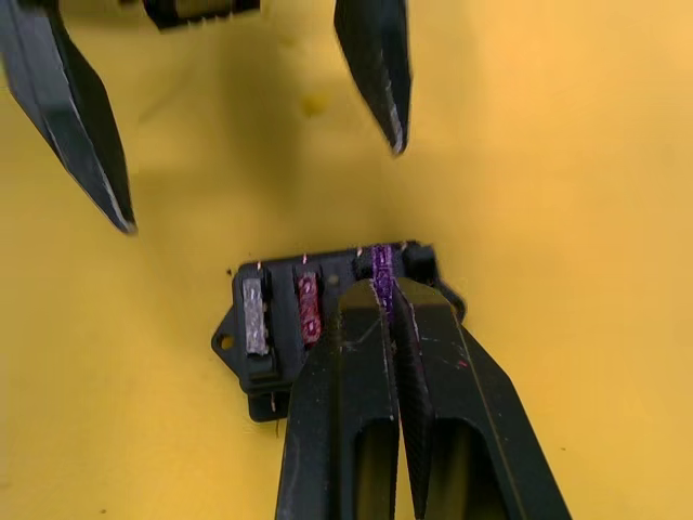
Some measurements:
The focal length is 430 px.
Operator: What's the spatial distance between the surface at [161, 329] and the surface at [400, 22]? Answer in inches. A rough figure will do.
Robot: I get 4 inches.
Operator: How far back from the surface at [400, 22] is the surface at [284, 261] along the optical axis? Answer in inches. A rough figure will do.
Robot: Just about 1 inch.
Operator: What depth would a depth sensor at the camera report for the surface at [161, 329]? Answer in inches. A rough figure will do.
Robot: Estimated at 5 inches.
Operator: Guess how far the surface at [430, 280] is from the lens. Answer in inches. A rough figure will do.
Robot: Roughly 5 inches.
Operator: how far the surface at [207, 463] from the surface at [73, 172]
Answer in inches. A rough figure will do.
Robot: That's roughly 3 inches.
Operator: Give me the depth of the surface at [73, 172]. Answer in inches. A rough figure will do.
Robot: Its depth is about 4 inches.
